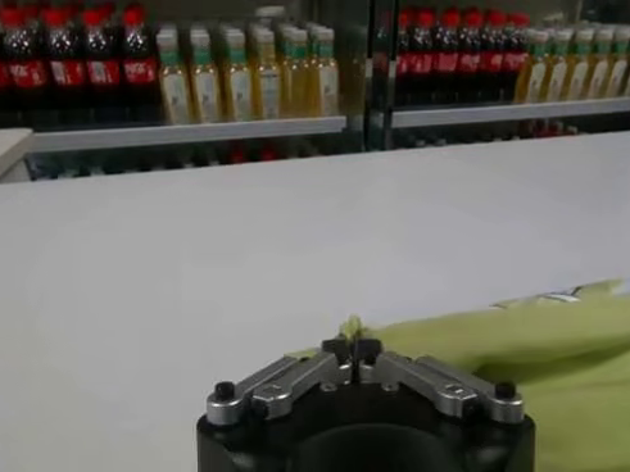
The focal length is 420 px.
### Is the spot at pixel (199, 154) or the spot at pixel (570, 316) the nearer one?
spot at pixel (570, 316)

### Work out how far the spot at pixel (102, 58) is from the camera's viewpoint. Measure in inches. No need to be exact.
35

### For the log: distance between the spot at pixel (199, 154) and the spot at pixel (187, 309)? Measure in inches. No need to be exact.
37

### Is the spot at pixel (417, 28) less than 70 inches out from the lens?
yes

